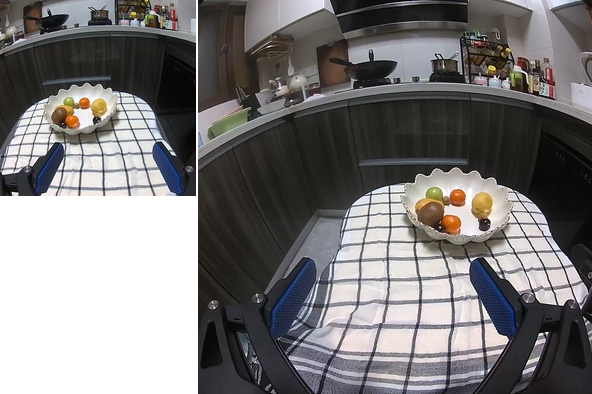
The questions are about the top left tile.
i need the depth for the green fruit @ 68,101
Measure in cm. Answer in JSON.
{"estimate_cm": 50.9}
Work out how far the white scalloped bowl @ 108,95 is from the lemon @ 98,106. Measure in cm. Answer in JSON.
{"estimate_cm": 8.5}
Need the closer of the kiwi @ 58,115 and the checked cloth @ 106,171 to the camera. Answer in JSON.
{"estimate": "checked cloth"}
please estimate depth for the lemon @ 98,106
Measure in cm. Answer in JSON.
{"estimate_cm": 45.6}
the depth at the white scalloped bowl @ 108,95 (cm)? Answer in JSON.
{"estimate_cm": 51.7}
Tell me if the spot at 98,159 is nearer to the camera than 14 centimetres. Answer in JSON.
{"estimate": false}
